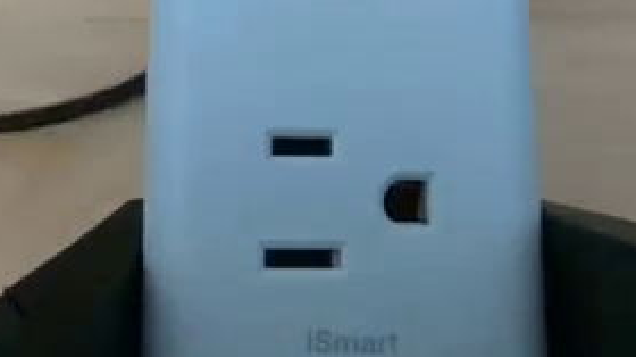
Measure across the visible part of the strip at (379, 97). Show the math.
Real span ~ 4.4 cm
Endpoints: (146, 97), (530, 97)
Span in pixels = 530 - 146 = 384 px
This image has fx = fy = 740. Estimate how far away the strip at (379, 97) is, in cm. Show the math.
Depth = focal length * real span / span in pixels = 740 * 4.4 / 384 = 8.5 cm
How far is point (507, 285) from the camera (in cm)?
8.0
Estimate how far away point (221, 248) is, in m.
0.080
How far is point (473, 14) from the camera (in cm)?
8.6
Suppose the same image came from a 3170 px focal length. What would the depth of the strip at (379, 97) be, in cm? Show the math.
Depth = focal length * real span / span in pixels = 3170 * 4.4 / 384 = 36.3 cm
